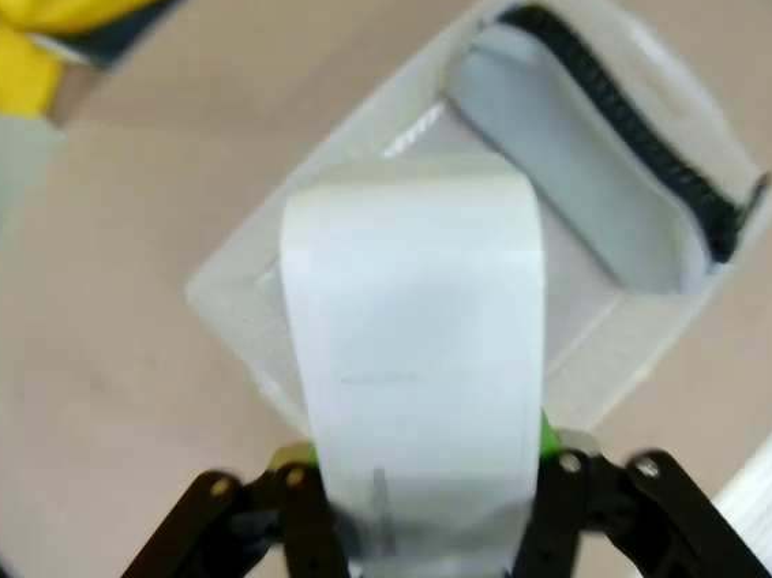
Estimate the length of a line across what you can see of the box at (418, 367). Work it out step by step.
Real size ~ 4.6 cm
Edges: (299, 375), (543, 360)
Apparent size = sqrt((543 - 299)**2 + (375 - 360)**2) = 244 px
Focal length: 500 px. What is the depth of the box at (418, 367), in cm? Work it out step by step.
Distance = focal length * real size / apparent size = 500 * 4.6 / 244 = 9.4 cm
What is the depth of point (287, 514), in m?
0.09
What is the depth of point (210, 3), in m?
0.33
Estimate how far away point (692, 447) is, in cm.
32.1
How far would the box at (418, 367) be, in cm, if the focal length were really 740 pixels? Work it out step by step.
Distance = focal length * real size / apparent size = 740 * 4.6 / 244 = 14.0 cm
